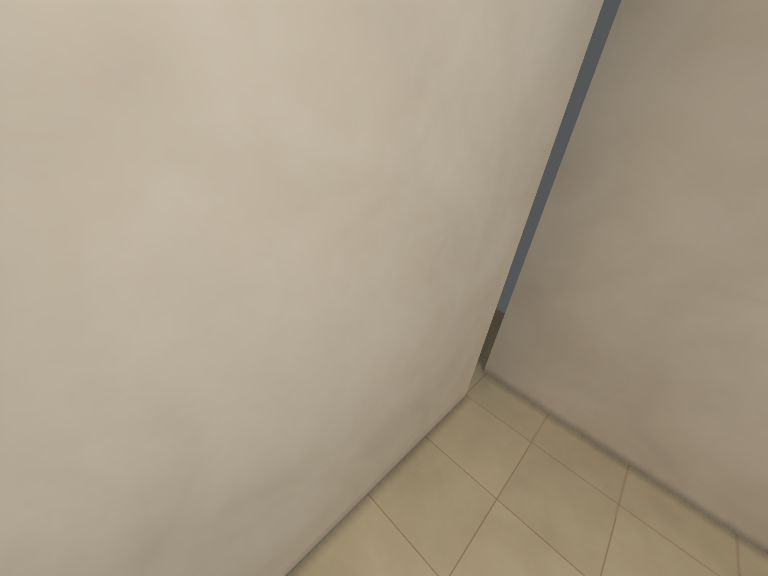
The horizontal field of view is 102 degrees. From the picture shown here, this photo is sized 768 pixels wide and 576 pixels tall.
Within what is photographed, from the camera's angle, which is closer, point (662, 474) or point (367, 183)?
point (367, 183)

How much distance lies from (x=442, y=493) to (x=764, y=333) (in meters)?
1.141

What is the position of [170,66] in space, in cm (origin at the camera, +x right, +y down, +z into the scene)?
(-18.5, -19.2, 26.8)

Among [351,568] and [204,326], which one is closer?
[204,326]

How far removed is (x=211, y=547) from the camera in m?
0.594

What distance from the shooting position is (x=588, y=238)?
3.876 ft

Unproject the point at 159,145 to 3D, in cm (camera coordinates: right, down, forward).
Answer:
(-20.7, -13.1, 28.5)

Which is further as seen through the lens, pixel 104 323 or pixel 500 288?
pixel 500 288

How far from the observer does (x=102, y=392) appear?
33.9 cm

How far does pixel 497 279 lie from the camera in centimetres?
115.1

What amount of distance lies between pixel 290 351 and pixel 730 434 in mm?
1502

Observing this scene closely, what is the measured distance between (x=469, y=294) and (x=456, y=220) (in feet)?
1.120

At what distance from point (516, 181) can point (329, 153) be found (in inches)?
26.64

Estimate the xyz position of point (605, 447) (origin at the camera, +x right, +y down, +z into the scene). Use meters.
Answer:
(0.981, 0.707, 1.371)

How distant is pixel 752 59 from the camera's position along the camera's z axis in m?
0.807

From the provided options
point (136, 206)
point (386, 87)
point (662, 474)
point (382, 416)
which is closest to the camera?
point (136, 206)

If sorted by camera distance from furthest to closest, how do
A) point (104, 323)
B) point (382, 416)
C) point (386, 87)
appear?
point (382, 416)
point (386, 87)
point (104, 323)

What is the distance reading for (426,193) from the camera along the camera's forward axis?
0.610 meters

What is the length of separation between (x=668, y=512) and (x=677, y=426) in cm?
33.2

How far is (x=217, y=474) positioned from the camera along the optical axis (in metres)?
0.522

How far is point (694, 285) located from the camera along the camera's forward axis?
39.89 inches

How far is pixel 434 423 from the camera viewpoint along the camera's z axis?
4.486ft

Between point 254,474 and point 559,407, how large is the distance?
1.404 meters
